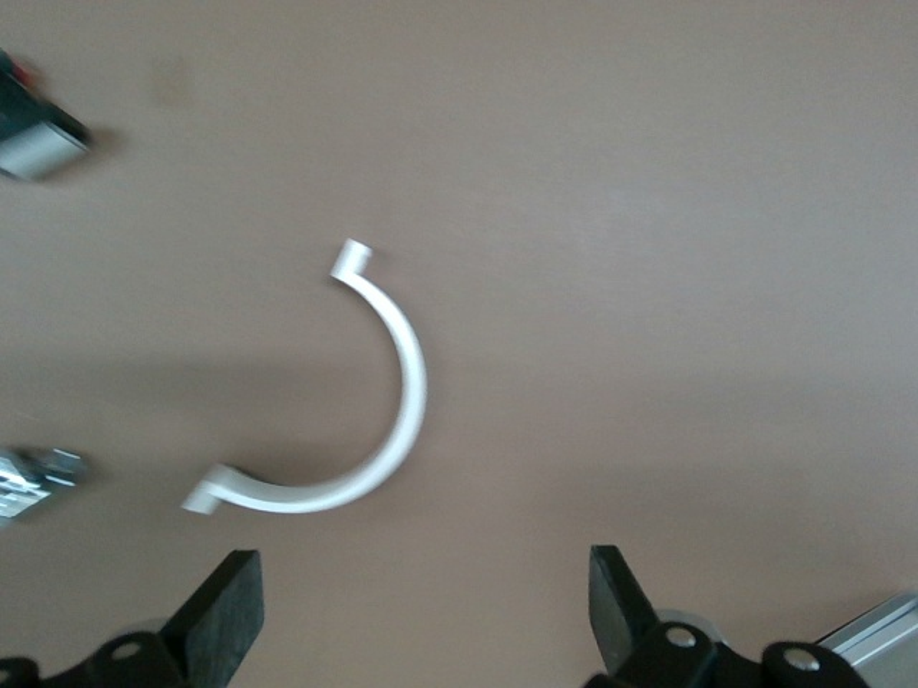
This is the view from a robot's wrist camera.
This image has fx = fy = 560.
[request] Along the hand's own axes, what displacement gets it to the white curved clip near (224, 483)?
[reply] 13.8 centimeters left, 3.6 centimeters down and 17.6 centimeters forward
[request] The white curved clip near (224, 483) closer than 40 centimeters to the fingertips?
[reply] yep
